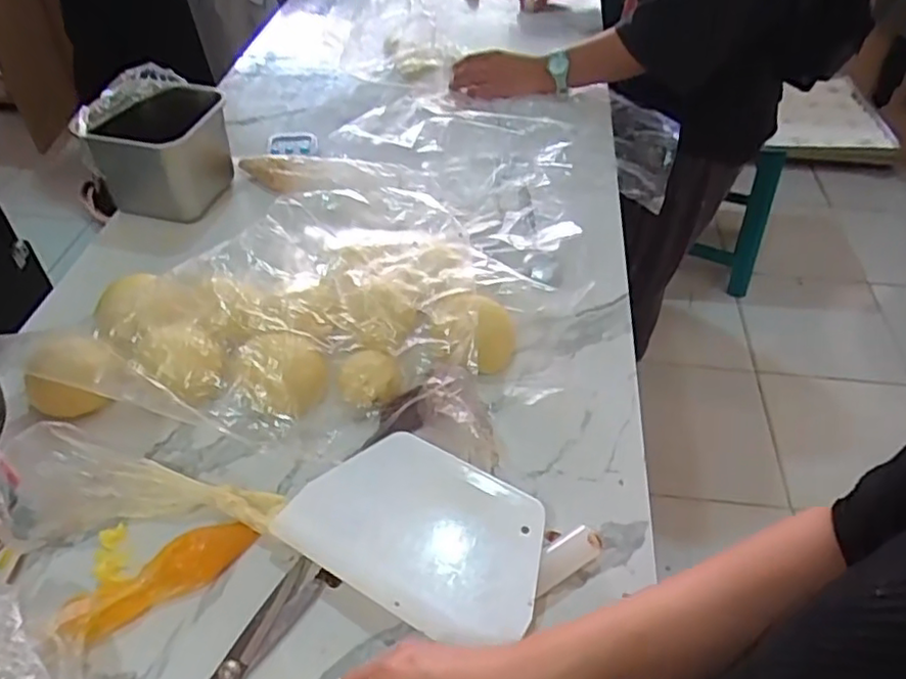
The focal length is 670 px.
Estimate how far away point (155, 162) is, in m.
0.717
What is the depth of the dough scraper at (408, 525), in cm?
48.3
